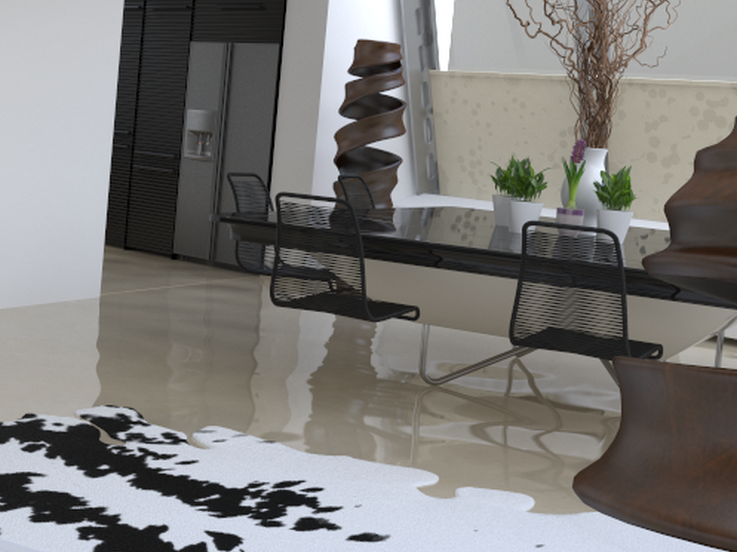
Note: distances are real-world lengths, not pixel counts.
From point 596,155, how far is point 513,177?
0.53 meters

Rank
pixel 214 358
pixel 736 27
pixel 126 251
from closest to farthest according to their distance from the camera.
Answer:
pixel 214 358 < pixel 736 27 < pixel 126 251

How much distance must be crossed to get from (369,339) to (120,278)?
2.41 meters

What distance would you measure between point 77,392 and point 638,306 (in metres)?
2.29

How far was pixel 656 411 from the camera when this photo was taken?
1.61 m

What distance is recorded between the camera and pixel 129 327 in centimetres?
717

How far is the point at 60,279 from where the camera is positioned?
7.81m

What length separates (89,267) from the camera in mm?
8058

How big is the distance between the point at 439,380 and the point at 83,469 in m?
2.51

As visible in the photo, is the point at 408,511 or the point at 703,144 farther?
the point at 703,144

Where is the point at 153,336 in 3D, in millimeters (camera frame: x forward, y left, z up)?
(6961, 1144, -322)

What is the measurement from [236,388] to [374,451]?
1086 millimetres

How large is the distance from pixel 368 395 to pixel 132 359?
1151 millimetres

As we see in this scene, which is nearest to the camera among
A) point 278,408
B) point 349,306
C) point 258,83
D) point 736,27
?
point 349,306

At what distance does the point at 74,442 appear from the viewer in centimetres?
454

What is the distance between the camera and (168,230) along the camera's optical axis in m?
10.8

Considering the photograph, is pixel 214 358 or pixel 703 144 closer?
pixel 214 358

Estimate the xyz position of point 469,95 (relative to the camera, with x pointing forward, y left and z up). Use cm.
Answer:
(1038, -78, 141)

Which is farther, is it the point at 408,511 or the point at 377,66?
the point at 377,66

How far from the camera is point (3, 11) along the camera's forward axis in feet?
23.0

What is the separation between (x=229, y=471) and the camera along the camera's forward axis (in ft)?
14.4

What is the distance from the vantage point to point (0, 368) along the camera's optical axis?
5.69m

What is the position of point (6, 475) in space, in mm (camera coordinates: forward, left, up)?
(4050, 1126, -624)
